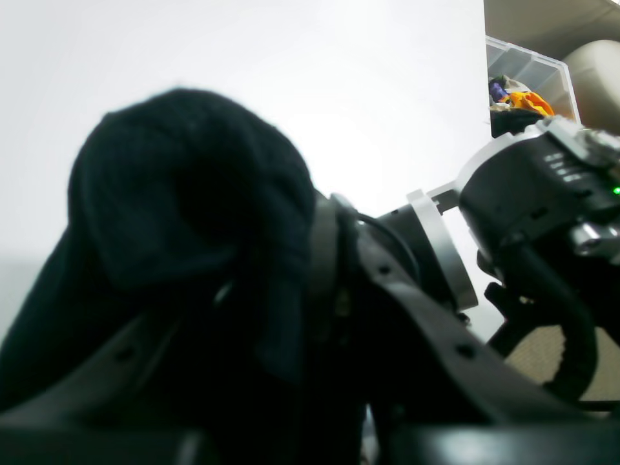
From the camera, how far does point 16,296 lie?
0.202 meters

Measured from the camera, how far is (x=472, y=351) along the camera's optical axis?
6.5cm

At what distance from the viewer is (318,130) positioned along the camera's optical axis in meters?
0.305

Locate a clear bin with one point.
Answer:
[527, 90]

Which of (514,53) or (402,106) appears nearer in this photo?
(402,106)

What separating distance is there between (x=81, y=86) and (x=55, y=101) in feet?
0.071

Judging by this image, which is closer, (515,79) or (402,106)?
(402,106)

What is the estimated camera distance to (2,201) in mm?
217

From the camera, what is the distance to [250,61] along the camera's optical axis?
0.308 m

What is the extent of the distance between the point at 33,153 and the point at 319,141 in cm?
20.9

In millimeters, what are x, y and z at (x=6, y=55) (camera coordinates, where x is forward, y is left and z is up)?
(251, 224, 131)

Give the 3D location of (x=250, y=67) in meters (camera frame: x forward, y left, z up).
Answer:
(0.305, 0.052, 0.144)

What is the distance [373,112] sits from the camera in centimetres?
33.0

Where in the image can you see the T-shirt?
(185, 187)

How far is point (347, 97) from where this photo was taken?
1.073 feet

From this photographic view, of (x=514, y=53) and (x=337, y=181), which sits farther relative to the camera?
(x=514, y=53)

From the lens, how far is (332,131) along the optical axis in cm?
30.9

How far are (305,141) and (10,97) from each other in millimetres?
216

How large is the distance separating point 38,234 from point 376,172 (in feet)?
0.830
